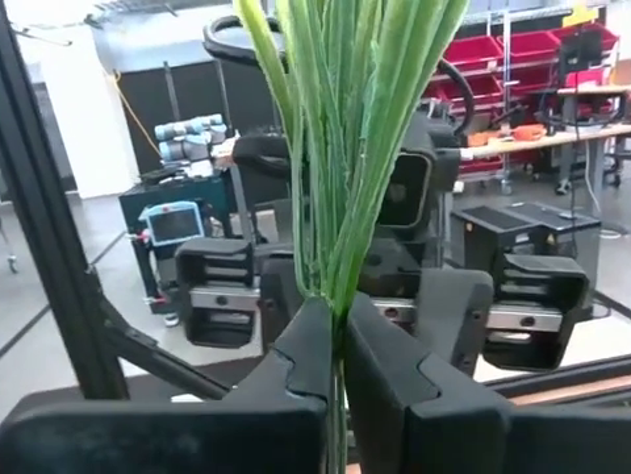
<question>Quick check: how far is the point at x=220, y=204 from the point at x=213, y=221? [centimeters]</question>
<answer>11 cm</answer>
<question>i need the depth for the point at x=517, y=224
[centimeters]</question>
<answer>210 cm</answer>
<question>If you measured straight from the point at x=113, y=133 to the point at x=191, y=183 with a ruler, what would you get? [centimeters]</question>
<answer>285 cm</answer>
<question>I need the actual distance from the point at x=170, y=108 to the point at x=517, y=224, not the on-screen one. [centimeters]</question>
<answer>345 cm</answer>
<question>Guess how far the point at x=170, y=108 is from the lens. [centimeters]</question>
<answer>419 cm</answer>
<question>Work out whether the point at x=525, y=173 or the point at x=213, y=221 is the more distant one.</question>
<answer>the point at x=525, y=173</answer>
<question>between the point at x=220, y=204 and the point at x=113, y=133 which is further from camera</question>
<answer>the point at x=113, y=133</answer>
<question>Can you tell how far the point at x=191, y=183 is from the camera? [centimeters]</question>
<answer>236 cm</answer>
